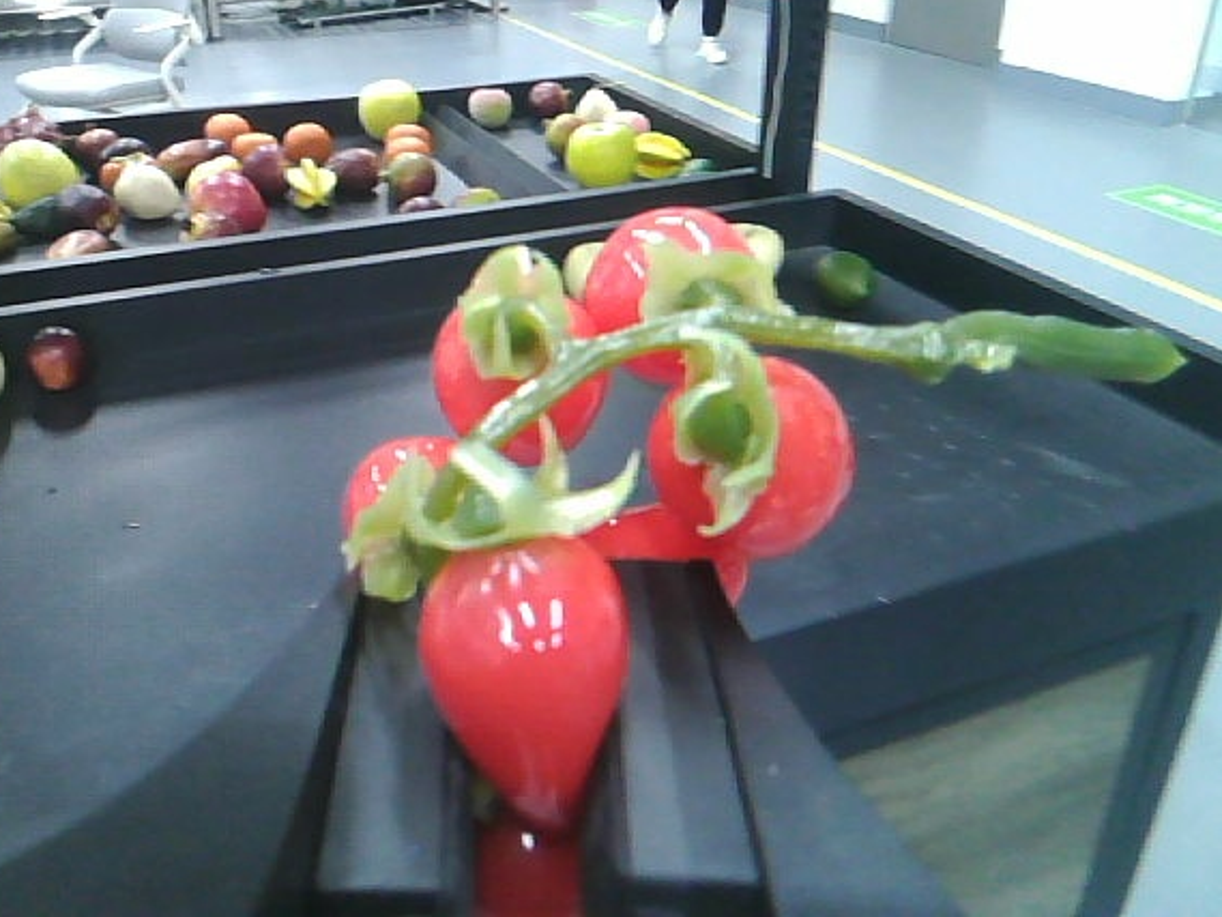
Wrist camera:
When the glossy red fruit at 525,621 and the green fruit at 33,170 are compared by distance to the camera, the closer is the glossy red fruit.
